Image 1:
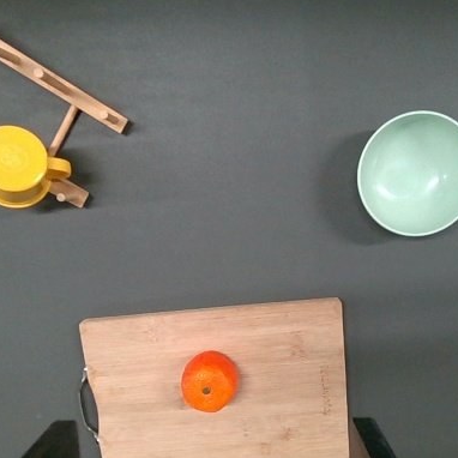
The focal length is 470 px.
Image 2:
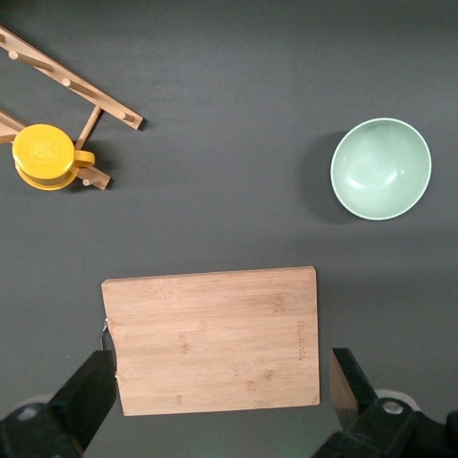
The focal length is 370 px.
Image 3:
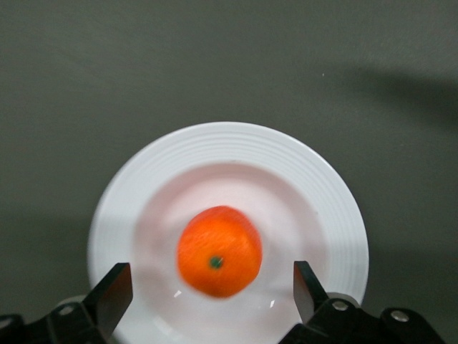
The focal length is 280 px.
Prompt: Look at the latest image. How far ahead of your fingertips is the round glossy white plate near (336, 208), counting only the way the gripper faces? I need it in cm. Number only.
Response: 5.9

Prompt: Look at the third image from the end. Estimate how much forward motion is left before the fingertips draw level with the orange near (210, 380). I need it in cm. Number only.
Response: 37.0

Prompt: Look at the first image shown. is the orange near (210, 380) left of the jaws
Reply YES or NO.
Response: YES

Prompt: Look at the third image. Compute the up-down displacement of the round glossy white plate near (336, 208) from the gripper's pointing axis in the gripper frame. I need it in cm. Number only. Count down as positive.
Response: -3.1

